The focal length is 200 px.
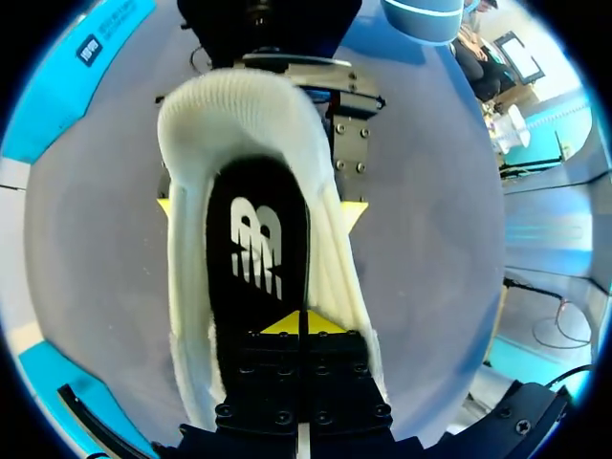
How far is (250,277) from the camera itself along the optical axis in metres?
0.108

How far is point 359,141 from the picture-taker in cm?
9.8

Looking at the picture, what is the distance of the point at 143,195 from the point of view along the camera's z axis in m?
0.139

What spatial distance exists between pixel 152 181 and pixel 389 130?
23.0 cm

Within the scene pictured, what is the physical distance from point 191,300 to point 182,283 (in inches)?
0.46

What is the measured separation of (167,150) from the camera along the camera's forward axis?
2.76 inches

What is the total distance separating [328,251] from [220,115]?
7.6 centimetres

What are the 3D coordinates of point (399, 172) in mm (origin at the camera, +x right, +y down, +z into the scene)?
(89, -58, 170)

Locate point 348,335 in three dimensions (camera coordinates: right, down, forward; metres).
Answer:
(0.020, 0.047, 0.084)

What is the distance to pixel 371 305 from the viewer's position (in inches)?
6.56

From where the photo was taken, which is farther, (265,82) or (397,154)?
(397,154)

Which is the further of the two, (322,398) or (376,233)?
(376,233)

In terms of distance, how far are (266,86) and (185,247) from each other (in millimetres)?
78

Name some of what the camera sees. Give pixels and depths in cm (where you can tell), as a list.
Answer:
- white collar (250,106)
- black insole (256,249): 10.8 cm

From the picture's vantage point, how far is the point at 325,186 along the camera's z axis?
0.263 feet

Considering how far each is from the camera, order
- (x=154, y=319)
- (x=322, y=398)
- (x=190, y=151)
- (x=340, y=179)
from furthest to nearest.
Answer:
(x=154, y=319)
(x=340, y=179)
(x=190, y=151)
(x=322, y=398)

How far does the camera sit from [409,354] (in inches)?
6.88

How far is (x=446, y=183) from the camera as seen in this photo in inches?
7.02
